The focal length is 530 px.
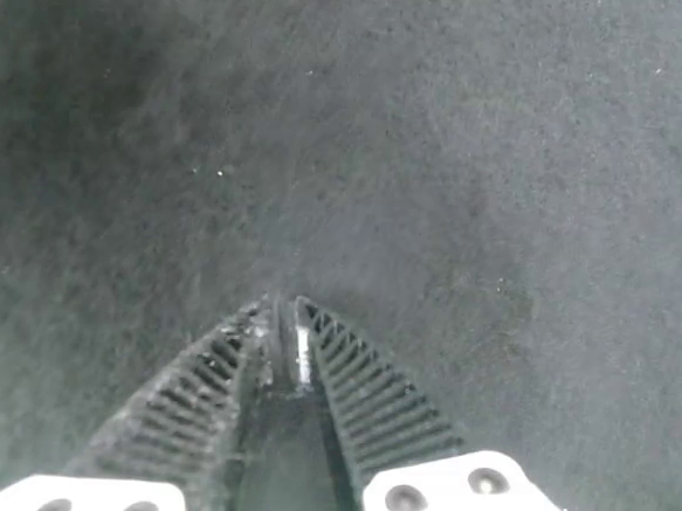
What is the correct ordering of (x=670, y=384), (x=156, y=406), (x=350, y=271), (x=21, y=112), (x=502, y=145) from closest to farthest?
(x=156, y=406), (x=21, y=112), (x=350, y=271), (x=502, y=145), (x=670, y=384)

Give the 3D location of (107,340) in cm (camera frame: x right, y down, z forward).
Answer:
(-5.5, 2.0, 12.4)

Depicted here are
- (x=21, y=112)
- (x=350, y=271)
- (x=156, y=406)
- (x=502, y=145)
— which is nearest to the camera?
(x=156, y=406)

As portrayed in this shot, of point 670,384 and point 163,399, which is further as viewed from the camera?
point 670,384

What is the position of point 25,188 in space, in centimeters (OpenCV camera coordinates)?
(-7.2, -1.5, 11.9)

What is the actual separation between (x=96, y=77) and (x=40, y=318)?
58mm

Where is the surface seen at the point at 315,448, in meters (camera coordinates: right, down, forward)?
(-0.007, 0.049, 0.137)

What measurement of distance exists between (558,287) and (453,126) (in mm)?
63

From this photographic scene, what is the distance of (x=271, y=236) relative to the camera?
0.460 feet

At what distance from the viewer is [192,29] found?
0.440 feet

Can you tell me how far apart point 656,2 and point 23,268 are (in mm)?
230

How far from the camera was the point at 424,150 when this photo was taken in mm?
159

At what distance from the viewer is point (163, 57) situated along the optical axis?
5.17 inches

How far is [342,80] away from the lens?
15.0 centimetres

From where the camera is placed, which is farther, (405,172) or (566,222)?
(566,222)

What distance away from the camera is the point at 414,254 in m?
0.157

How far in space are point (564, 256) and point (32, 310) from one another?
15.6cm

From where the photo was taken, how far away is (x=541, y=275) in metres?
0.174

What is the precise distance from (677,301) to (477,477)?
157 mm

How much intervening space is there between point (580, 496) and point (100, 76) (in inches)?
7.42

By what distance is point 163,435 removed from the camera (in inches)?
3.38

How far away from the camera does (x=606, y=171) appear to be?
187 millimetres
